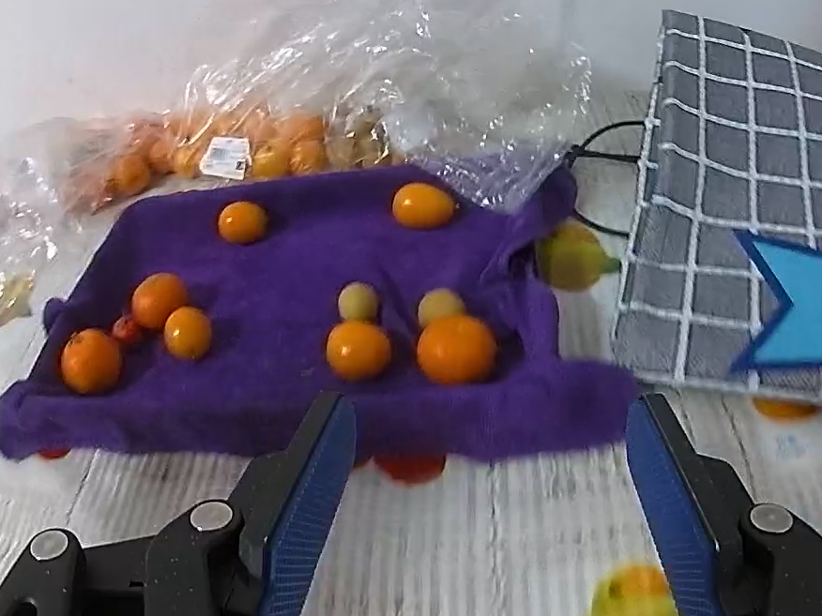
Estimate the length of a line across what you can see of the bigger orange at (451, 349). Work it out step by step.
Real size: about 4.1 cm
Endpoints: (416, 352), (496, 347)
Size in the image = sqrt((496 - 416)^2 + (352 - 347)^2) = 80 px
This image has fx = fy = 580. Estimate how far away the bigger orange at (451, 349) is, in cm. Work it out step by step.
Depth = focal length * real size / size in the image = 580 * 4.1 / 80 = 29.7 cm
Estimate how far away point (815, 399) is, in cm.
25.5
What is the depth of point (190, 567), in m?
0.061
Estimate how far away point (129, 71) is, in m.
0.525
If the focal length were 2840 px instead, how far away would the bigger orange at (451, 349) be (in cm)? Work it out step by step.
Depth = focal length * real size / size in the image = 2840 * 4.1 / 80 = 145.5 cm
